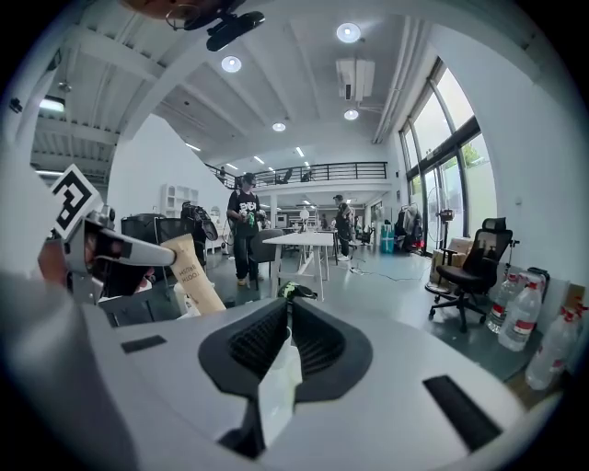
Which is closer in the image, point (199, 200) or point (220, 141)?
point (199, 200)

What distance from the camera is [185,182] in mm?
3063

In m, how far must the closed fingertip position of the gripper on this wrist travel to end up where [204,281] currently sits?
0.149

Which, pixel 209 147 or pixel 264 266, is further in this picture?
pixel 209 147

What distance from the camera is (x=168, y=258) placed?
0.152m

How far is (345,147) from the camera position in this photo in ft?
17.848

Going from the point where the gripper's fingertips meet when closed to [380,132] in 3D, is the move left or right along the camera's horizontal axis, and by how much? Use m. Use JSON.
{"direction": "right", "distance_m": 3.361}

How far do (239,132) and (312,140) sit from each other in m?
3.669

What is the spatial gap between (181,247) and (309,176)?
21.218 feet

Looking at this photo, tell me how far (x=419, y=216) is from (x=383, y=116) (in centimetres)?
348.4

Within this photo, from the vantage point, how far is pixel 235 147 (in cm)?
649.8

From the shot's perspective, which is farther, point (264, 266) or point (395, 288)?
point (264, 266)

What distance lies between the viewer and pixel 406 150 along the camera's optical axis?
11.689 ft

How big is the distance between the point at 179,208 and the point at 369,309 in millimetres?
4292

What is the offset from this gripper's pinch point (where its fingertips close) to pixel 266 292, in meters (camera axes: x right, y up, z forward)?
(-0.347, -0.720, 1.567)

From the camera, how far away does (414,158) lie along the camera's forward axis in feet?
10.535

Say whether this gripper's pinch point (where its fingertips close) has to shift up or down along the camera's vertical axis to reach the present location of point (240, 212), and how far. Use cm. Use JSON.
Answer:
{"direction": "up", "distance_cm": 31.0}

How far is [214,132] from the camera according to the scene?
19.018 ft

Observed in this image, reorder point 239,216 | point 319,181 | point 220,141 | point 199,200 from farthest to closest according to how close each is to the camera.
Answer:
1. point 220,141
2. point 319,181
3. point 199,200
4. point 239,216

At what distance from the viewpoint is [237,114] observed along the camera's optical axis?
501.4 cm

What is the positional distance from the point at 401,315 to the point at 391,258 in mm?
2494

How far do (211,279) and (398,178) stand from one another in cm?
596.5

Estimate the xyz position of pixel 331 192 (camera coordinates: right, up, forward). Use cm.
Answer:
(167.2, 173.6, 592.9)

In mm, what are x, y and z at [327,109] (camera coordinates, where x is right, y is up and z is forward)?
(1309, 4871, 4361)

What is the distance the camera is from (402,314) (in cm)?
106.0

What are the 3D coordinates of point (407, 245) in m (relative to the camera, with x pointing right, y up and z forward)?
(3.319, -0.396, 3.406)

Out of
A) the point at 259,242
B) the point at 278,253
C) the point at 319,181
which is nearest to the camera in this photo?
the point at 278,253
